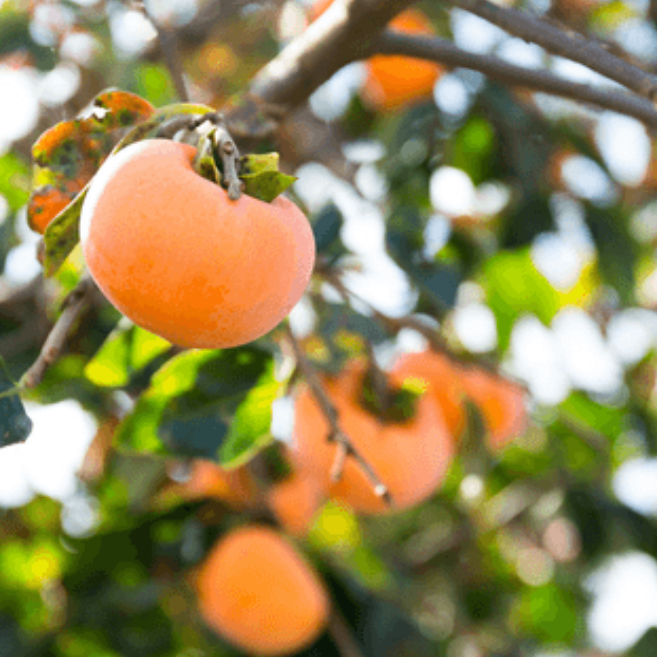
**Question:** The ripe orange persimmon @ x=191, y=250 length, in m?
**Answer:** 0.068 m.

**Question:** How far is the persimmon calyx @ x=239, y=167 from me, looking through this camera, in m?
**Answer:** 0.408 m.

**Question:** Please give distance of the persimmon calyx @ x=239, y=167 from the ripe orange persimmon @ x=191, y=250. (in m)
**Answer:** 0.036 m.

